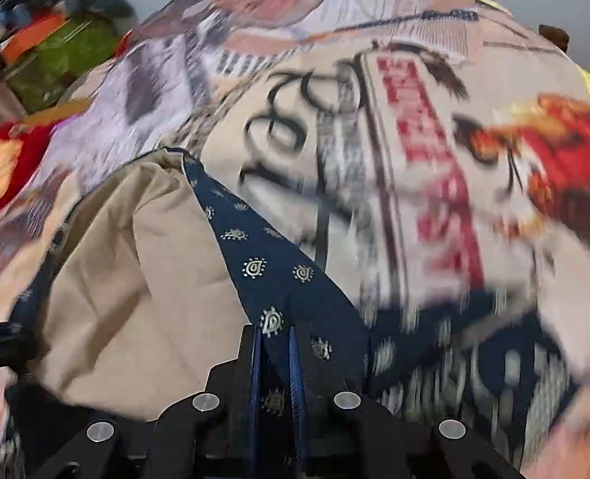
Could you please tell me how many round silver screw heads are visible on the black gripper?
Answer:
There are four round silver screw heads.
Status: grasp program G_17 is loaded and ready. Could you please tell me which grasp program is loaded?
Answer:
The loaded grasp program is G_17.
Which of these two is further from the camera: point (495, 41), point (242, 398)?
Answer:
Point (495, 41)
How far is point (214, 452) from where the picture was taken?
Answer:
Approximately 64mm
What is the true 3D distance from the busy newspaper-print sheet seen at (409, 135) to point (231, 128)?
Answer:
Approximately 140mm
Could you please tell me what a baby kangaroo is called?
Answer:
A joey
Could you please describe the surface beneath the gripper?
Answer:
Fabric printed with lettering and pictures
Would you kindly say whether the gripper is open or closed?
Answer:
Nearly closed
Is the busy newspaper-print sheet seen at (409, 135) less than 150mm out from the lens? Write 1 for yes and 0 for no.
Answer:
0
